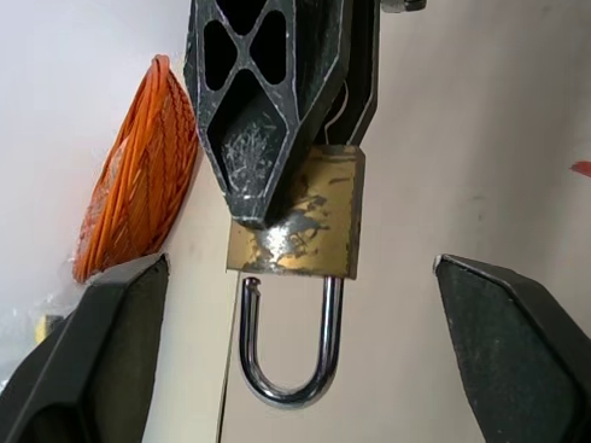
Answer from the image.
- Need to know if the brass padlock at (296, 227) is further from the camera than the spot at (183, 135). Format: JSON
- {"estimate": false}
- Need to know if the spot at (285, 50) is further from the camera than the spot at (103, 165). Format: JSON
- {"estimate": false}
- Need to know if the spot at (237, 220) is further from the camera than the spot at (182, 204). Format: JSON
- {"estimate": false}
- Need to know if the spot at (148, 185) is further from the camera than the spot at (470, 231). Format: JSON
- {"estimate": true}
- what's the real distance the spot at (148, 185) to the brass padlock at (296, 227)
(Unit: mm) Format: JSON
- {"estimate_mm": 376}
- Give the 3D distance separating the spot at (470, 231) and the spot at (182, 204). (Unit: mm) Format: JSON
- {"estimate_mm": 364}
